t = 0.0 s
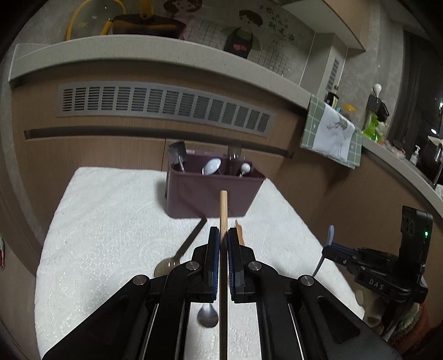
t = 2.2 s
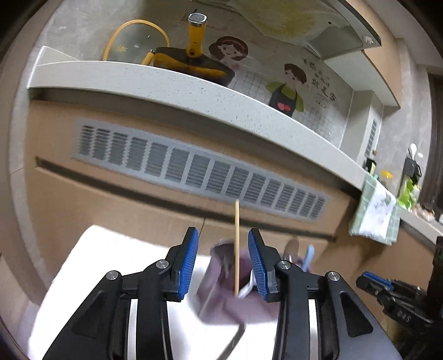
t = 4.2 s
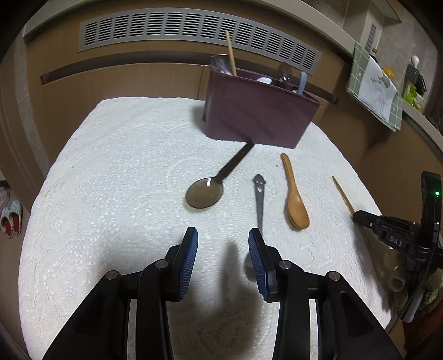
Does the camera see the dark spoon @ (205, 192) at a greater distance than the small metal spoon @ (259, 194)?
No.
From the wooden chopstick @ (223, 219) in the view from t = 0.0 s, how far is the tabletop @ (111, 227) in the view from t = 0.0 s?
23.4 centimetres.
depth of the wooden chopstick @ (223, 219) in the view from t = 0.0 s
12.7 centimetres.
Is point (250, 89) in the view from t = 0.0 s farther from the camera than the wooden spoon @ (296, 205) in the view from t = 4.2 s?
Yes.
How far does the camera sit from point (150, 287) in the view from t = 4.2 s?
6.1 centimetres.
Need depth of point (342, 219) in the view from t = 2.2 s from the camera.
41.5 centimetres.
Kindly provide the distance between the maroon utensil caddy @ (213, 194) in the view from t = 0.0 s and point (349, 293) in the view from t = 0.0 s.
38.8 centimetres.
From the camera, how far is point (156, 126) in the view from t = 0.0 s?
36.2 centimetres.
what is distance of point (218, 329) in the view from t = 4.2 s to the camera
9.7 centimetres.
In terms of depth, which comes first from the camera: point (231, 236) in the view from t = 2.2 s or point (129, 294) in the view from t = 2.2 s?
Point (129, 294) in the view from t = 2.2 s.
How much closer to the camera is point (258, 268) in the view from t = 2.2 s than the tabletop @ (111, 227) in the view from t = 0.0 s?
15.9 centimetres.
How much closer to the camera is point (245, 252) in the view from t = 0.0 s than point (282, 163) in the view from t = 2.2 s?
22.1 centimetres.
